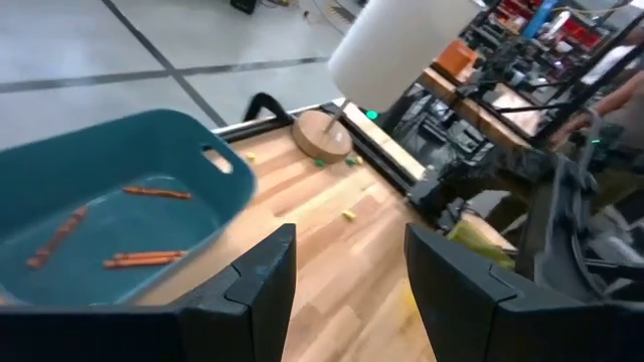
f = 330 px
Is the teal bin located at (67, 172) to your left, gripper-wise? True or false?

true

How far forward must the end effector still travel before its fingertips come level with the teal bin?

approx. 268 millimeters

